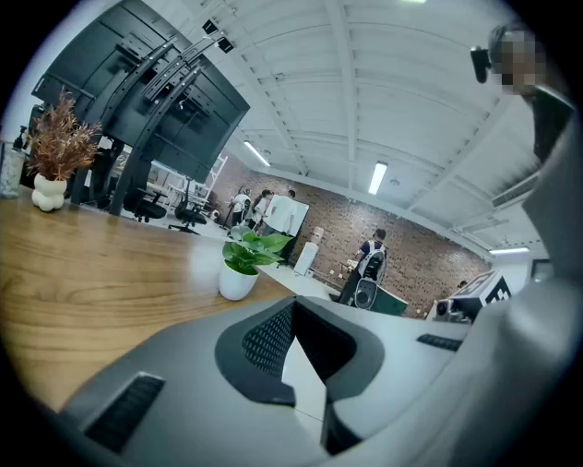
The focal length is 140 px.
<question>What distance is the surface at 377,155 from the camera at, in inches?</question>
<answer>Estimated at 85.8 in.</answer>
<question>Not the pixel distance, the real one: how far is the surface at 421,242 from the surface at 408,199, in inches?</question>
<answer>My estimate is 48.0 in.</answer>
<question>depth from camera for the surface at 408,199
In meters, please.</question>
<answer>I'd estimate 2.934 m.</answer>
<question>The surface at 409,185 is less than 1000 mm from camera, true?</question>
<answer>No</answer>
